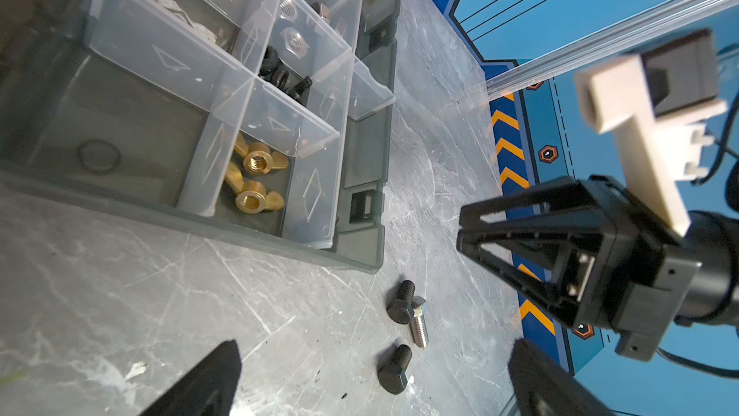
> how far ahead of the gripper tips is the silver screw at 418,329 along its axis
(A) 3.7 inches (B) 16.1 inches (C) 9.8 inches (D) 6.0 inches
D
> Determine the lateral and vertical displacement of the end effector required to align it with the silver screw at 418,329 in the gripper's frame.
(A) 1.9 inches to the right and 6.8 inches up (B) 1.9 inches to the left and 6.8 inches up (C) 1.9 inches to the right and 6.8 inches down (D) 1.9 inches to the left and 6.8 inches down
C
